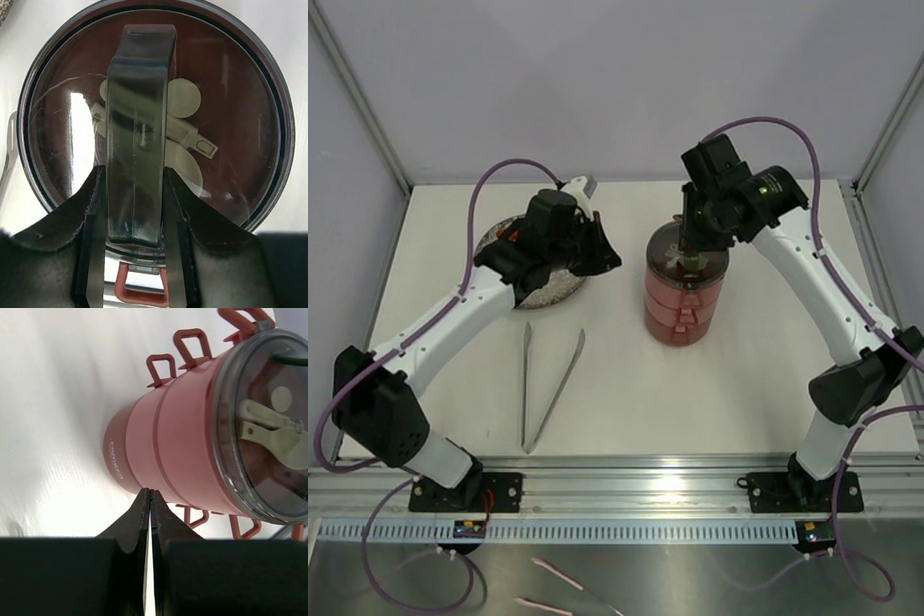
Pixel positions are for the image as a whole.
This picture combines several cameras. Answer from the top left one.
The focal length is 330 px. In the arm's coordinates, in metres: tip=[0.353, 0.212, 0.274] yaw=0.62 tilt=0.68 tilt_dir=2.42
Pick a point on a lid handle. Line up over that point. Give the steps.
Lid handle: at (137, 94)
Where the gripper would land: (136, 174)
Offset right in the image ≈ 0.004 m
Offset up in the image ≈ 0.038 m
Image right, in the arm's axes = (cos(yaw), sin(yaw)) = (cos(0.62), sin(0.62)) = (0.814, 0.581)
Image up, in the arm's axes = (-sin(yaw), cos(yaw)) = (-0.581, 0.814)
Move = offset right * image right + offset up * image up = 0.004 * (0.814, 0.581) + 0.038 * (-0.581, 0.814) = (-0.019, 0.033) m
New position = tip + move = (0.353, 0.212) + (-0.019, 0.033) = (0.334, 0.245) m
Length of the move = sqrt((-0.019)^2 + 0.033^2) = 0.038 m
Already lined up (within 0.02 m)? 0.038 >= 0.02, so no
